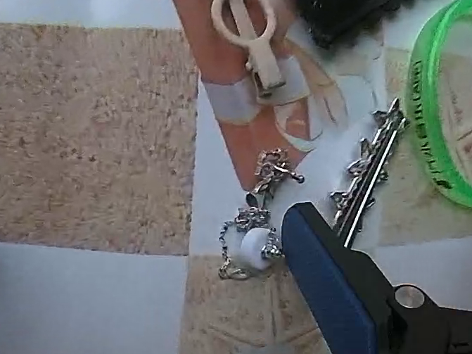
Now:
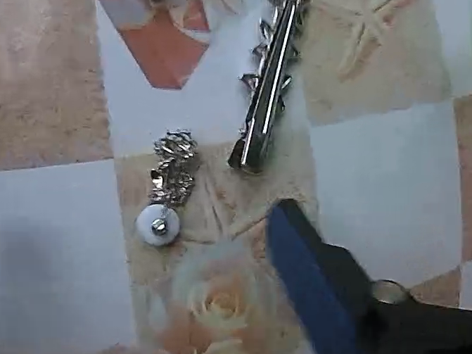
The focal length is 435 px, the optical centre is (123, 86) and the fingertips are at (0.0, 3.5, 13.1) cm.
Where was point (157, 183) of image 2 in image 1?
[223, 284]
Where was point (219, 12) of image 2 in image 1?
[322, 120]
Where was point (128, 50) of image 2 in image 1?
[225, 145]
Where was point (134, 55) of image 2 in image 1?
[230, 152]
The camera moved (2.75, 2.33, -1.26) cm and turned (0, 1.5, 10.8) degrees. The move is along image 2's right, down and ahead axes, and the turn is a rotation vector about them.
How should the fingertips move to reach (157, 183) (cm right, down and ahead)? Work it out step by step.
Same point in image 1: (223, 284)
Lens distortion: too large to triangulate
Estimated depth ≈ 13.1 cm
Right of the camera = (x − centre x) × depth / focal length = (157 − 123) × 13.1 / 435 = 1.0 cm
Down from the camera = (y − centre y) × depth / focal length = (183 − 86) × 13.1 / 435 = 2.9 cm
From the fingertips = (right, down, depth) − fingertips = (1.0, 2.9, 13.1) − (0.0, 3.5, 13.1) = (1.0, -0.6, 0.0) cm
Is that point where the fingertips would close? yes
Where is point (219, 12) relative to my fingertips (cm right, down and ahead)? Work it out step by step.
Same point in image 1: (322, 120)
Lens distortion: too large to triangulate
Estimated depth ≈ 13.8 cm
Right of the camera = (x − centre x) × depth / focal length = (219 − 123) × 13.8 / 435 = 3.0 cm
Down from the camera = (y − centre y) × depth / focal length = (12 − 86) × 13.8 / 435 = -2.3 cm
From the fingertips = (right, down, depth) − fingertips = (3.0, -2.3, 13.8) − (0.0, 3.5, 13.1) = (3.0, -5.8, 0.7) cm
Is that point where the fingertips would close? no
